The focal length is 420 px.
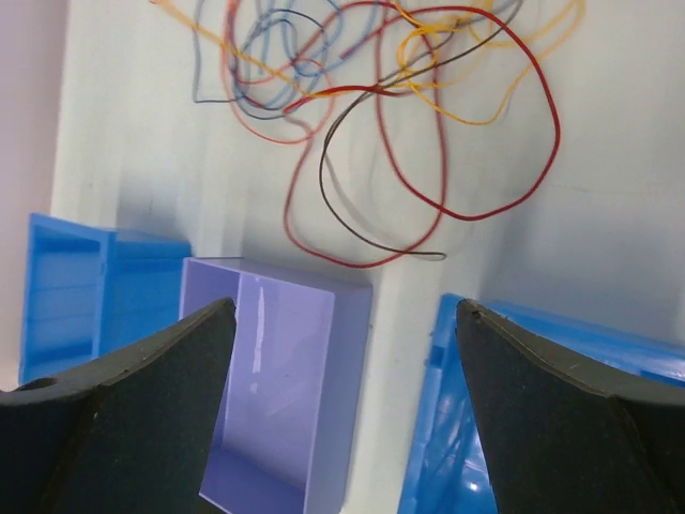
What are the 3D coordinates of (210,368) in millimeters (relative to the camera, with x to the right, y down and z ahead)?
(-40, 32, 123)

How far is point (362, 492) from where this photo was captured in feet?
1.291

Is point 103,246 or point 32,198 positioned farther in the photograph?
point 32,198

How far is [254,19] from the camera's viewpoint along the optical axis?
0.446 m

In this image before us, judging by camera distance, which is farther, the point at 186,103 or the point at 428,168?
the point at 186,103

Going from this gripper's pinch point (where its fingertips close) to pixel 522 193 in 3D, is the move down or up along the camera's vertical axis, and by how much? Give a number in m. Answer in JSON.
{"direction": "up", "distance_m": 0.068}

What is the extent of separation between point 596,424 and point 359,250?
12.89 inches

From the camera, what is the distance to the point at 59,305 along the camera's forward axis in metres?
0.501

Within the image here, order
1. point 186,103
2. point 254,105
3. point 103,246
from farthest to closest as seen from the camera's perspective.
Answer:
point 186,103
point 254,105
point 103,246

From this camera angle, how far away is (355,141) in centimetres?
38.9

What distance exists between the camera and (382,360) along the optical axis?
38.0 centimetres

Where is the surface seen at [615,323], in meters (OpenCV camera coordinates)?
(0.189, 0.045, 0.291)

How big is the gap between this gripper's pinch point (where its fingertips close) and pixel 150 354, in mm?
71

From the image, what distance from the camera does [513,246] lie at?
32.4 cm

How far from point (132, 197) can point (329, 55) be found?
1.078 feet

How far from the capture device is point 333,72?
399 mm

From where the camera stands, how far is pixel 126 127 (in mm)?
556

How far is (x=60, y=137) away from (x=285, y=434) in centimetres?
56.5

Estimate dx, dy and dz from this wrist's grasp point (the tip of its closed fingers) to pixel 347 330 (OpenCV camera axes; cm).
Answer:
(0.1, 4.1, 19.6)

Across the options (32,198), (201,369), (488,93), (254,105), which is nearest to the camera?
(201,369)

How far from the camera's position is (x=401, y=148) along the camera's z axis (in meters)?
0.366

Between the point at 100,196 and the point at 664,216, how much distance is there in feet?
2.122

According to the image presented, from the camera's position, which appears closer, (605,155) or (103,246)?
(605,155)

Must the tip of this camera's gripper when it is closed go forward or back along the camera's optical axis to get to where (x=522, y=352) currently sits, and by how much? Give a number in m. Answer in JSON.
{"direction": "back", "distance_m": 0.056}

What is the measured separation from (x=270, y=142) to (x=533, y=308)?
299 millimetres

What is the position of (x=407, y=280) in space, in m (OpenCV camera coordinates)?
(0.052, 0.018, 0.367)

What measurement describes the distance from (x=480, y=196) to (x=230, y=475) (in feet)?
1.207
